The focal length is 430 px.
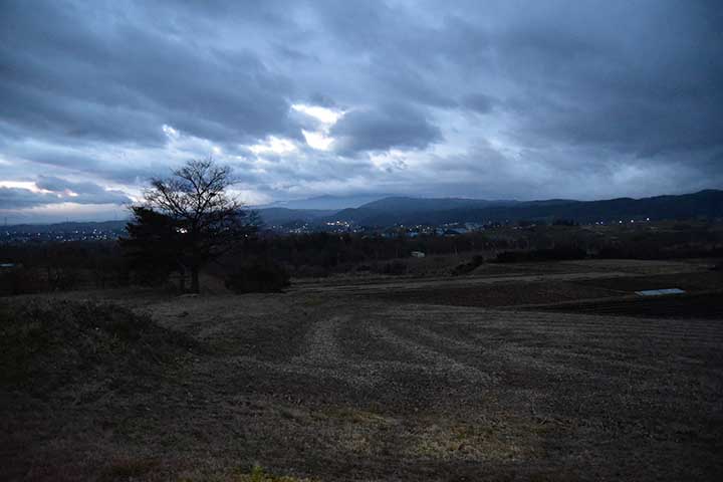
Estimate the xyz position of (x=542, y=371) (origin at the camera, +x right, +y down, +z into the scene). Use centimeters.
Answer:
(637, 457, 1509)

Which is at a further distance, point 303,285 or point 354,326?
point 303,285

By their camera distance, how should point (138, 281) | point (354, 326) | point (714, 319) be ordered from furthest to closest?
1. point (138, 281)
2. point (714, 319)
3. point (354, 326)

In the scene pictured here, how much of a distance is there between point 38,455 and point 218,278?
47.2 meters

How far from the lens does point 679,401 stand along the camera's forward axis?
40.0 feet

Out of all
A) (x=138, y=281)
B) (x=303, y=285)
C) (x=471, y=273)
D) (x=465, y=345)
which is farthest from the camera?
(x=471, y=273)

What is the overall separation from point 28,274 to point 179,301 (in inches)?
799

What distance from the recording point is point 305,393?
1202 cm

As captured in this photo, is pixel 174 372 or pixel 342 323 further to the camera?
pixel 342 323

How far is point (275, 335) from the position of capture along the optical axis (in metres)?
19.5

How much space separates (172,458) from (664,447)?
32.1 feet

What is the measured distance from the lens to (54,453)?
6668 millimetres

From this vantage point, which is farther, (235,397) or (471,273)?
(471,273)

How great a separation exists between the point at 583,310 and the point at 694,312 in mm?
7158

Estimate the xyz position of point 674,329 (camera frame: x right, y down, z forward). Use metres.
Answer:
(16.69, 4.74, 22.91)

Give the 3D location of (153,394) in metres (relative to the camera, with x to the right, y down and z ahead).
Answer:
(-5.02, 3.69, 10.34)

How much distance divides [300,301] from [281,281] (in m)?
13.2

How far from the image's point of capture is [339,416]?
33.7 feet

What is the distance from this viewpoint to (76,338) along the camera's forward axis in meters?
12.3

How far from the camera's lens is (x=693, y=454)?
345 inches

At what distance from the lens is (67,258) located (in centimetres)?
5172

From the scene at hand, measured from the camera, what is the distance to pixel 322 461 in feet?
24.8

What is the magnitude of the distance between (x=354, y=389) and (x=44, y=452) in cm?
777
